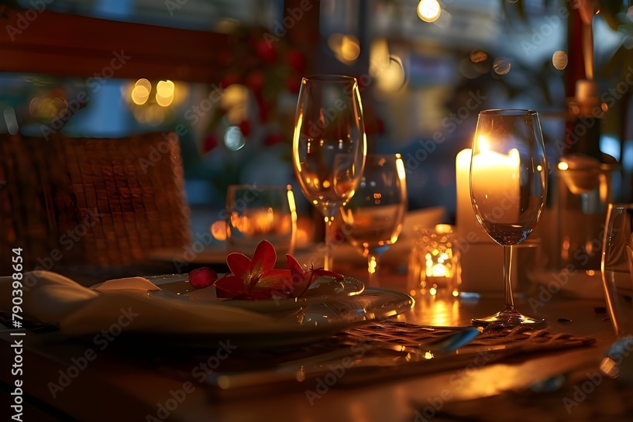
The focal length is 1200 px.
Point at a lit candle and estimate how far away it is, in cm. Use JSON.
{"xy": [465, 203], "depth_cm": 142.0}
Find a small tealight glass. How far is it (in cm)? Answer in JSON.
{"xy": [434, 262], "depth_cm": 141.6}
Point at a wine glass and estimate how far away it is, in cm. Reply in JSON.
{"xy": [507, 193], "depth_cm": 113.4}
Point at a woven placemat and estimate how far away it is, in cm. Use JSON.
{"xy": [480, 341], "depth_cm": 100.6}
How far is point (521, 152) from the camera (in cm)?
114.6
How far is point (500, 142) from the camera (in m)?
1.145
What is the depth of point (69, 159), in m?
1.741
